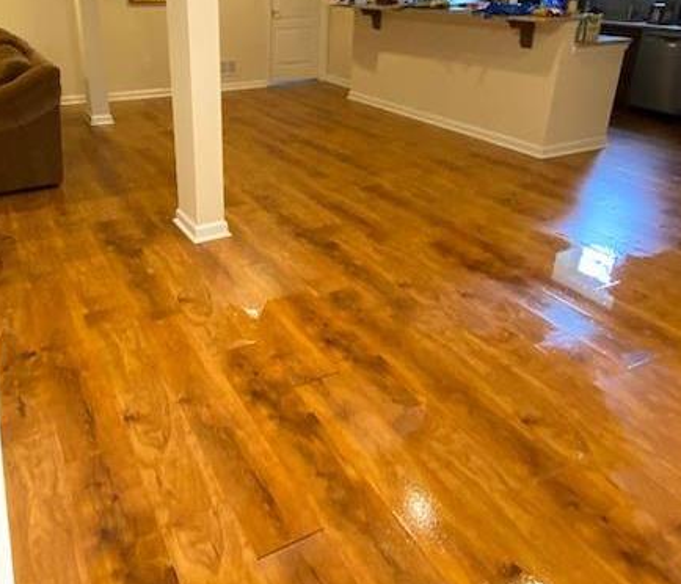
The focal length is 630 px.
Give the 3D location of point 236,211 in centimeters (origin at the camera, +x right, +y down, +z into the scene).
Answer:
(-66, -51, 392)

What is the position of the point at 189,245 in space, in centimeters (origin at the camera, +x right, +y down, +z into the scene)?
(-84, -26, 343)

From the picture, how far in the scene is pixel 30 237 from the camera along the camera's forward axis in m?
3.41

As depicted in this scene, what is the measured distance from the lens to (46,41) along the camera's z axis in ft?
20.6

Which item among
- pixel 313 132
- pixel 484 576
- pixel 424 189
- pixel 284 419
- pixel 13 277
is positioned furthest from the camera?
pixel 313 132

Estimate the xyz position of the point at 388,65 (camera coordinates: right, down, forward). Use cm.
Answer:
(47, -232, 645)

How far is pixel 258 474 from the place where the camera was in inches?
76.8

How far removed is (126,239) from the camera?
136 inches

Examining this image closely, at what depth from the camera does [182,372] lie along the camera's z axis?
239 cm

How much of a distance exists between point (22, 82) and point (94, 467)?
2.85 m

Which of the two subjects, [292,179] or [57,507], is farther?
[292,179]

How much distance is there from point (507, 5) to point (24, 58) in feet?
12.0

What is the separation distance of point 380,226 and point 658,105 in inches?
173

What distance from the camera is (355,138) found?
18.3 ft

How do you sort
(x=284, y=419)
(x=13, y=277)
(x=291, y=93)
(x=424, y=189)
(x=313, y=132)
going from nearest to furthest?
(x=284, y=419)
(x=13, y=277)
(x=424, y=189)
(x=313, y=132)
(x=291, y=93)

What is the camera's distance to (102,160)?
480cm

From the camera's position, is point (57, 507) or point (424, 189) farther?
point (424, 189)

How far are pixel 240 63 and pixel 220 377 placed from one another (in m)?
6.17

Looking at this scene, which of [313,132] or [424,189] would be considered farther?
[313,132]

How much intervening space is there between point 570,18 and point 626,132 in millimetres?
1756

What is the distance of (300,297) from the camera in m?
2.96

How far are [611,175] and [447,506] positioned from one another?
3695 millimetres

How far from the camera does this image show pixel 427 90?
605 cm
